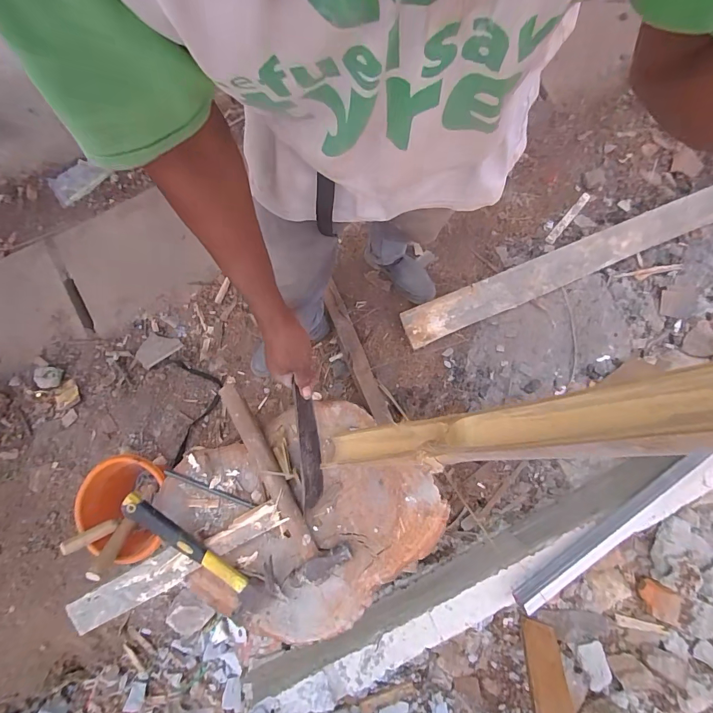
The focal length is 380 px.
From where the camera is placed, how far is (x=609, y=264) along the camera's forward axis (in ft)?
3.980

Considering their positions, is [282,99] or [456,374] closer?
[282,99]

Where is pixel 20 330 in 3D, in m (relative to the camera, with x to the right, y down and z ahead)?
(-1.065, -0.081, 1.213)

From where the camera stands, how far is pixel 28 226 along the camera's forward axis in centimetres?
129.6

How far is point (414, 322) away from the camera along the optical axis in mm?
1162

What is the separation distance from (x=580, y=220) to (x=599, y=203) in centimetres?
9.3

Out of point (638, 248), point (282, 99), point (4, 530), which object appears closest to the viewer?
point (282, 99)

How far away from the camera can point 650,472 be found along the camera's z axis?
2.999 feet

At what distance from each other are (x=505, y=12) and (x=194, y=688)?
1.583 m

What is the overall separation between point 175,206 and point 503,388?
40.82 inches

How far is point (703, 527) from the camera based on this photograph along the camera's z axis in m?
1.015

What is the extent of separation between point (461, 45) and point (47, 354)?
1.483 metres

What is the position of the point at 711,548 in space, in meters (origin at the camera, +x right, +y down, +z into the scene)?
(0.913, 0.495, 0.986)

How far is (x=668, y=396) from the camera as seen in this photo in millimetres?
219

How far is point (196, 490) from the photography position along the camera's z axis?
2.025 ft

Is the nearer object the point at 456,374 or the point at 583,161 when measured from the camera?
the point at 456,374

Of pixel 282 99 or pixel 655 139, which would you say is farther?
pixel 655 139

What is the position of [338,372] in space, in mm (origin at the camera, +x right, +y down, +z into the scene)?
(-55, 50, 1189)

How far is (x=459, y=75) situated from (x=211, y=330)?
1.139 metres

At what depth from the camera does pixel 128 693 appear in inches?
45.26

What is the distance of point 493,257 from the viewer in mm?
1249

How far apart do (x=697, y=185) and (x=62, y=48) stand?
171.6cm

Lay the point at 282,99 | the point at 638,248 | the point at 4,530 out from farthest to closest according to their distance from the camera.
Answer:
the point at 638,248, the point at 4,530, the point at 282,99
